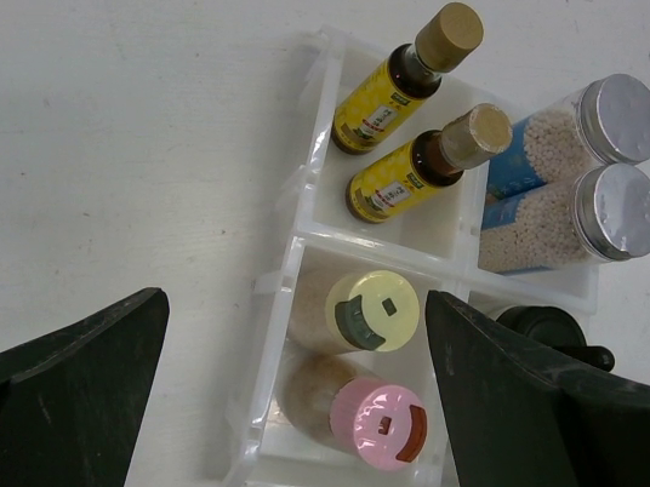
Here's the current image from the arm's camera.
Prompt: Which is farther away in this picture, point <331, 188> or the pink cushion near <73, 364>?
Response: Not in frame

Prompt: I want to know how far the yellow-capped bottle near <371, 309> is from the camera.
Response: 269 mm

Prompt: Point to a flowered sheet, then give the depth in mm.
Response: Flowered sheet not visible

